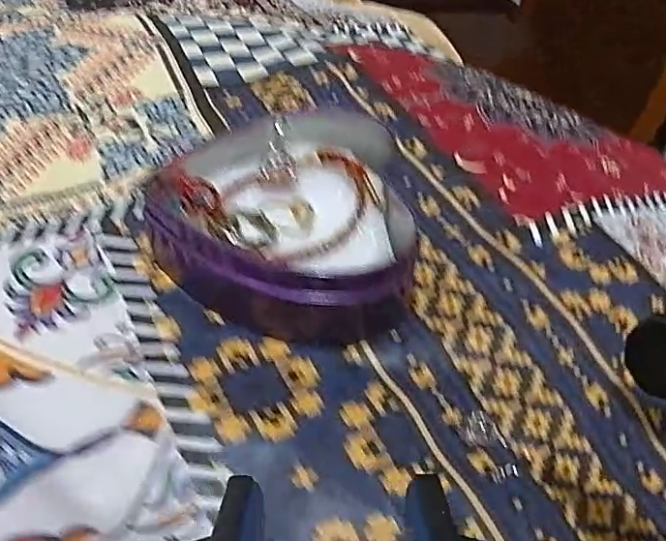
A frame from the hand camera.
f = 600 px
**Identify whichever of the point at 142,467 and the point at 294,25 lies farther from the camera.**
point at 294,25

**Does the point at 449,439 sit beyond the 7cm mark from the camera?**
yep

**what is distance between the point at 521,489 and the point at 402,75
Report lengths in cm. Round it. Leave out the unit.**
24

